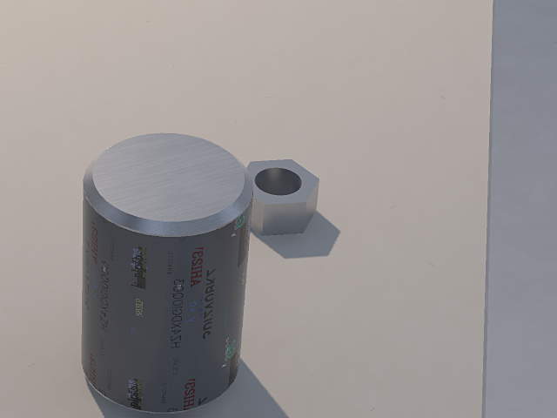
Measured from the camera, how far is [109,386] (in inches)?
31.75

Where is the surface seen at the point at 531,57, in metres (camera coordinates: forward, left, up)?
(2.807, -0.398, 0.238)

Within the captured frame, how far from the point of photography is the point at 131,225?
0.748 metres

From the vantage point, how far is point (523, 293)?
7.638ft

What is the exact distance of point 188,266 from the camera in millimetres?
758

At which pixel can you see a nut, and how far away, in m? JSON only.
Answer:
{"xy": [282, 197], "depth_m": 0.919}

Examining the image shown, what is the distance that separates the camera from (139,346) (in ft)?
2.572

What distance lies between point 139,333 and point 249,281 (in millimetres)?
125

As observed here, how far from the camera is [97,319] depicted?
79.1 centimetres

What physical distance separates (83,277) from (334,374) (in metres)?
0.132

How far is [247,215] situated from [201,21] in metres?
0.346

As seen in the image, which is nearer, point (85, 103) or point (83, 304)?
point (83, 304)

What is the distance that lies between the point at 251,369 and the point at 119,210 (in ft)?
0.425

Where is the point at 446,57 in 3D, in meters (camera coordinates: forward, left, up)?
(1.082, -0.102, 0.092)

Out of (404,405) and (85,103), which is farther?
(85,103)

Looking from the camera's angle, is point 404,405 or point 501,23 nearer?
point 404,405

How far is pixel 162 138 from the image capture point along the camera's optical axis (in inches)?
31.33

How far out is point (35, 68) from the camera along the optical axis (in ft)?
3.407
